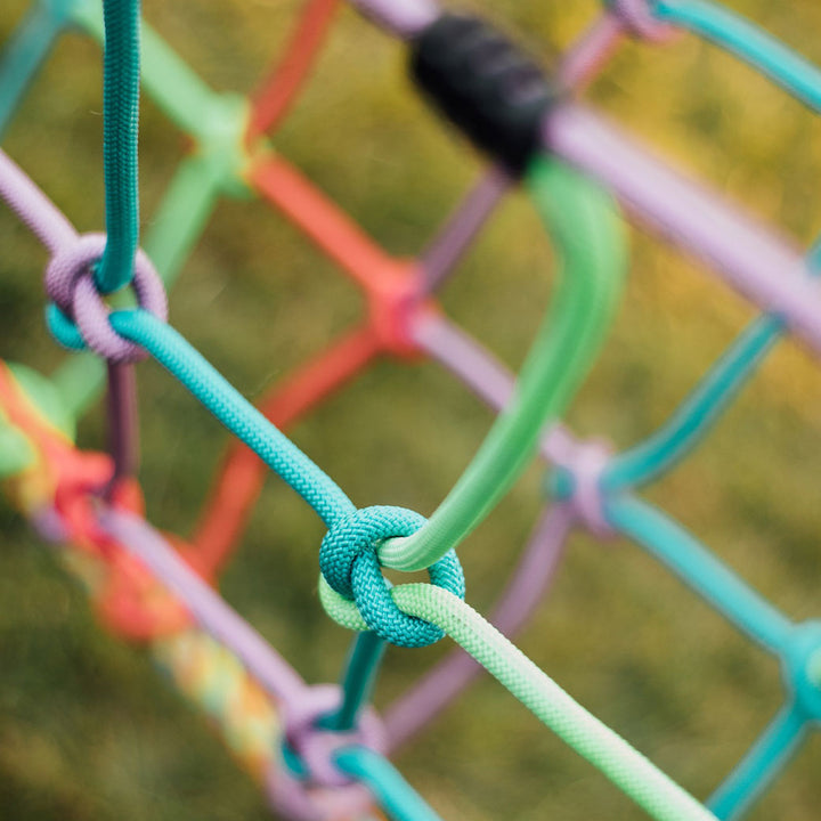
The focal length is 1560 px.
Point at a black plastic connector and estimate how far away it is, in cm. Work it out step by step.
Pixel: (484, 86)
Endpoints: (430, 25), (537, 148)
Size in the image = √((537 - 430)² + (148 - 25)²) = 163 px
Actual size ≈ 4.4 cm
Depth = focal length · actual size / size in the image = 1560 · 4.4 / 163 = 42.1 cm
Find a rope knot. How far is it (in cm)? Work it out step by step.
Pixel: (367, 576)
Endpoints: (342, 519), (433, 642)
Size in the image = √((433 - 342)² + (642 - 519)²) = 153 px
Actual size ≈ 4.5 cm
Depth = focal length · actual size / size in the image = 1560 · 4.5 / 153 = 45.9 cm
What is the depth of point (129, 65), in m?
0.441
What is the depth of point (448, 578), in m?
0.461
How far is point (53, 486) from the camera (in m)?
0.636
